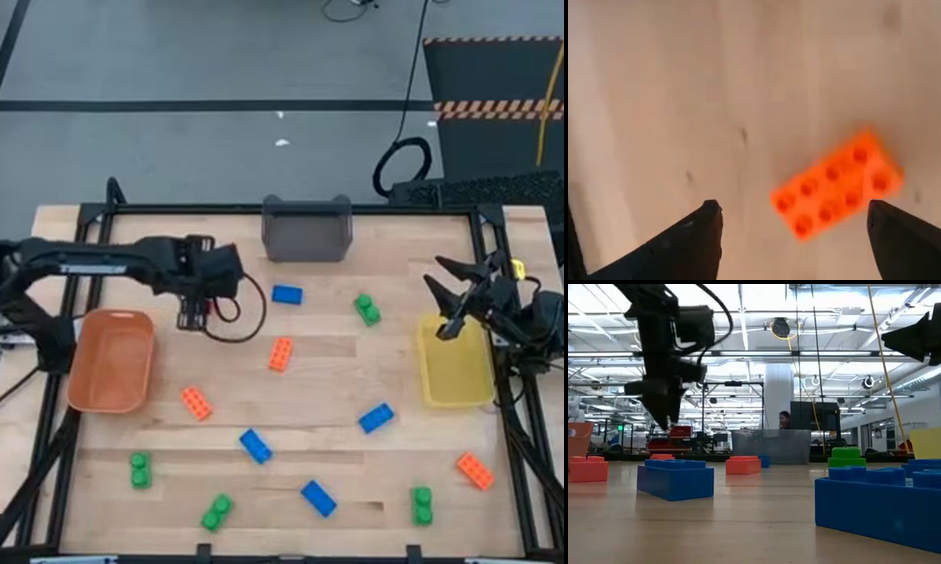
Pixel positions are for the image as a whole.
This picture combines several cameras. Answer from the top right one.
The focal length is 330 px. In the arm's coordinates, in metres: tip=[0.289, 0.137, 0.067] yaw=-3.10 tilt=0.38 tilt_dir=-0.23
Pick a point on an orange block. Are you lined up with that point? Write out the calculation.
Orange block: at (837, 183)
Where the gripper would land: (835, 170)
Error right in the image ≈ 0.002 m
Error up in the image ≈ -0.006 m
Image right, in the arm's axes = (cos(yaw), sin(yaw)) = (cos(-3.10), sin(-3.10)) = (-0.999, -0.042)
Image up, in the arm's axes = (-sin(yaw), cos(yaw)) = (0.042, -0.999)
Move = error right · image right + error up · image up = 0.002 · (-0.999, -0.042) + (-0.006) · (0.042, -0.999) = (-0.002, 0.006) m
New position = tip + move = (0.289, 0.137) + (-0.002, 0.006) = (0.287, 0.143) m
Distance to move = √((-0.002)² + 0.006²) = 0.006 m
Lined up (within 0.02 m)? 0.006 < 0.02, so yes
